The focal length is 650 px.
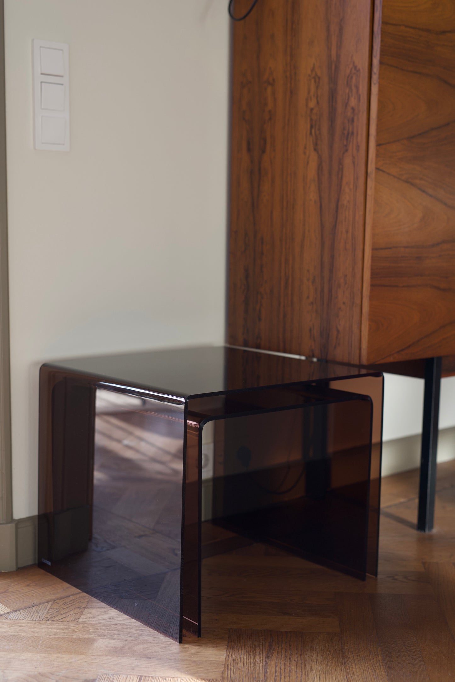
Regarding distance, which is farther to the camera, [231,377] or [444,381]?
[444,381]

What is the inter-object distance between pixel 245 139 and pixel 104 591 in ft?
4.31

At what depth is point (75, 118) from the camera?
1709 mm

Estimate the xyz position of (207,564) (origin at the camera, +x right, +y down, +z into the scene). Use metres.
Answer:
(-0.05, 0.59, 1.73)

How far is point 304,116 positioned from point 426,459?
3.43 ft

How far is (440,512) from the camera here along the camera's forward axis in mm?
2105

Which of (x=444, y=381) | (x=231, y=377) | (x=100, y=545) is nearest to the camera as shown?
(x=231, y=377)

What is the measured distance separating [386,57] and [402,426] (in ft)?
4.55

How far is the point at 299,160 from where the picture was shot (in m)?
1.79

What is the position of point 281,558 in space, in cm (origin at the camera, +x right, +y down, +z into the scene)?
(15, 59, 177)

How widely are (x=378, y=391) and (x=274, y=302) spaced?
1.45 ft

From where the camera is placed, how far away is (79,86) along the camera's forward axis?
1.71 m

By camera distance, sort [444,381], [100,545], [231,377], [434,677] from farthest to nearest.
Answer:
[444,381] > [100,545] > [231,377] > [434,677]

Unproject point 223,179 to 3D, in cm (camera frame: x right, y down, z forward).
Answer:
(-1, -50, 203)

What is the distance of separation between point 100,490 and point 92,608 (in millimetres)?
726

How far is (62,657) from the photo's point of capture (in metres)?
1.29

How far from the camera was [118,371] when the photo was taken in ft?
4.99

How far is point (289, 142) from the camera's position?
1815 millimetres

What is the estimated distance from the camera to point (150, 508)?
2.10m

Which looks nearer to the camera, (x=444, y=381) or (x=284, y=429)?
(x=284, y=429)

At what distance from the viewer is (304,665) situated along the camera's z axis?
4.15 feet

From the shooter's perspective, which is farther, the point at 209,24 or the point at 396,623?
the point at 209,24

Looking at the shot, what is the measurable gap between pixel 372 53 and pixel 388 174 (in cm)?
29
